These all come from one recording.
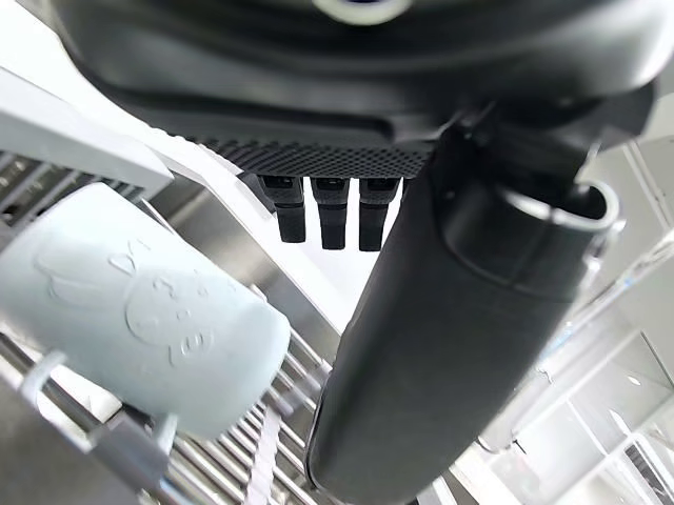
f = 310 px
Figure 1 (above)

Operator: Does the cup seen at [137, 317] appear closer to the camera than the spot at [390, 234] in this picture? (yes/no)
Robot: No.
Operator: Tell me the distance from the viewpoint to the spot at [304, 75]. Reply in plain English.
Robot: Estimated at 4.1 cm.
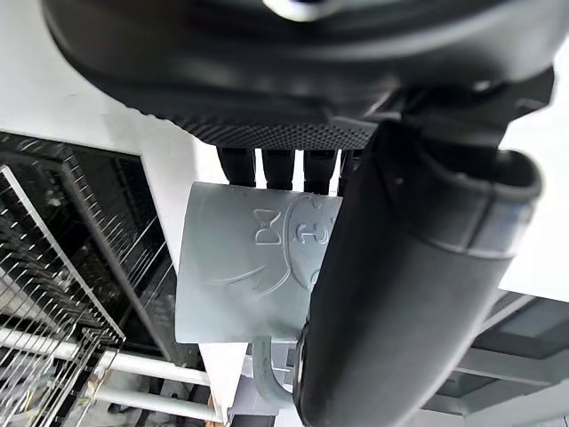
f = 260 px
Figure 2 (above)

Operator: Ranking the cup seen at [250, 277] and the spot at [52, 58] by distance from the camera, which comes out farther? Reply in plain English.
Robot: I'd go with the spot at [52, 58].
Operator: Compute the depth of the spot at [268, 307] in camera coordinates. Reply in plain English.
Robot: Roughly 9.7 cm from the viewpoint.
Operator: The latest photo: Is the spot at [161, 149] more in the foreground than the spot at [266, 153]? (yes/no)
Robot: No.
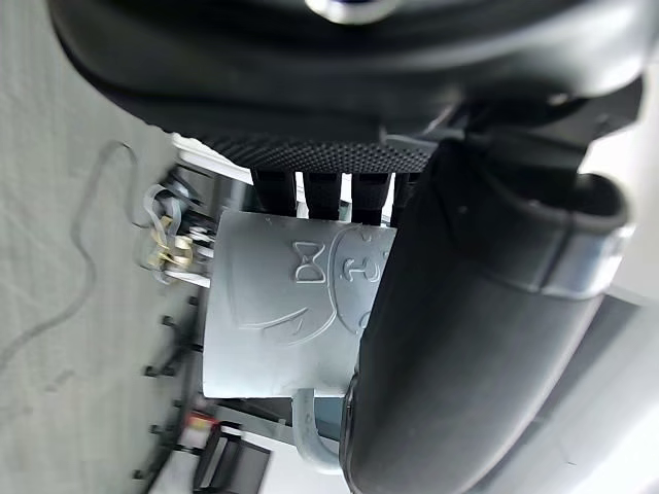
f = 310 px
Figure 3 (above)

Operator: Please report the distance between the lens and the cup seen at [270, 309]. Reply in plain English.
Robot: It's about 9.5 cm away.
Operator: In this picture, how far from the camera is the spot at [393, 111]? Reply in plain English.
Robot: Somewhere near 4.5 cm.
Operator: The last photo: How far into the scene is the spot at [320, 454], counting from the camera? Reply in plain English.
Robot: Around 9.1 cm.
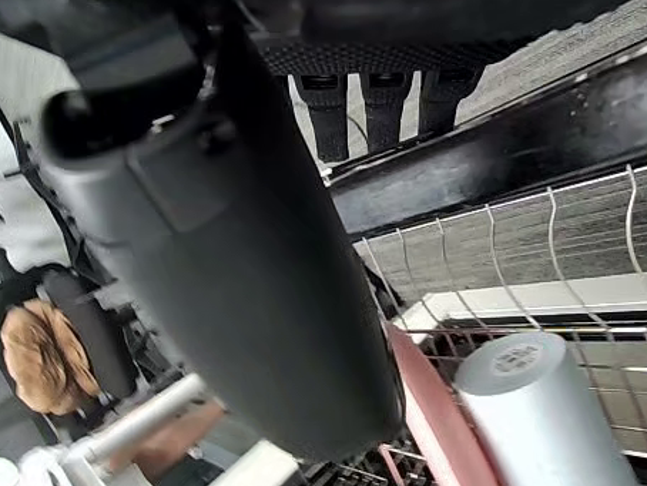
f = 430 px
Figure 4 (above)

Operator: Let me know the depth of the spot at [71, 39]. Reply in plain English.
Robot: Close to 5.1 cm.
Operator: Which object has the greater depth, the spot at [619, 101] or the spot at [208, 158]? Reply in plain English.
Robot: The spot at [619, 101] is the farther one.
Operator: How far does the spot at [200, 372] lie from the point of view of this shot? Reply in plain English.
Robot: Estimated at 6.8 cm.
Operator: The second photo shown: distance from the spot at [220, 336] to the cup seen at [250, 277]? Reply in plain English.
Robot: Somewhere around 2.4 cm.
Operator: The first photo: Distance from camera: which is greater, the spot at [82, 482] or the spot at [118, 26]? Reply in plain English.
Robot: The more distant is the spot at [82, 482].
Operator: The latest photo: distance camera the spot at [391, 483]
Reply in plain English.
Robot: The spot at [391, 483] sits about 46.8 cm away.
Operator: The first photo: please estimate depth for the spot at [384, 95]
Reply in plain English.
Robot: I'd say 4.4 cm.
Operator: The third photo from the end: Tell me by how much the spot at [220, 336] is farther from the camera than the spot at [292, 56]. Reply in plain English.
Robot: About 5.6 cm.
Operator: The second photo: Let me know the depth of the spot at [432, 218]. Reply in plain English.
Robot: That's 4.0 cm.
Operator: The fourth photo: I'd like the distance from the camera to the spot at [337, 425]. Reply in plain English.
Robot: It's roughly 7.7 cm from the lens.
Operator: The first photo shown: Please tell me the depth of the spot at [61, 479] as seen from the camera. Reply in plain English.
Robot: Its depth is about 6.8 cm.
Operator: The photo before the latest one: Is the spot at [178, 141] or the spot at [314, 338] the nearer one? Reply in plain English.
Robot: The spot at [314, 338] is nearer.
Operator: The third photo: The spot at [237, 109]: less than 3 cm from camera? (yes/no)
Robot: No.
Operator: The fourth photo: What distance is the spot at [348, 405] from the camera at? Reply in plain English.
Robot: I'd say 7.6 cm.
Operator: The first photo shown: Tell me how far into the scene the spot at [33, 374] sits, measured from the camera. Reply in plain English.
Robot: It's 10.5 cm away.
